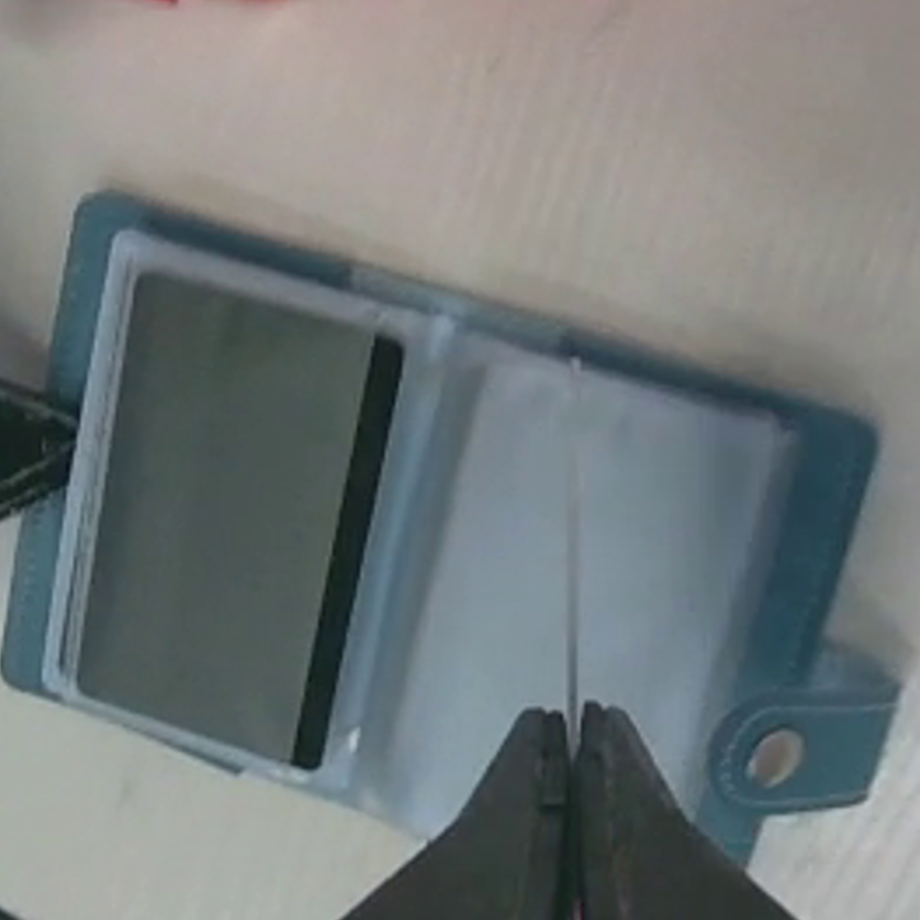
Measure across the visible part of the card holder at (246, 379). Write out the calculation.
True span ≈ 15.5 cm
Edges: (78, 457), (896, 702)
Apparent span = sqrt((896 - 78)^2 + (702 - 457)^2) = 854 px
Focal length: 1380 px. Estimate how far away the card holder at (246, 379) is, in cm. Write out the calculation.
Depth = focal length * true span / apparent span = 1380 * 15.5 / 854 = 25.0 cm
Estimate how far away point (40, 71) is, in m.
0.271
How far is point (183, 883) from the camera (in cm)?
29.5
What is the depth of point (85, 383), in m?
0.273
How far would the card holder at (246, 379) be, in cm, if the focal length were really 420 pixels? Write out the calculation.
Depth = focal length * true span / apparent span = 420 * 15.5 / 854 = 7.6 cm
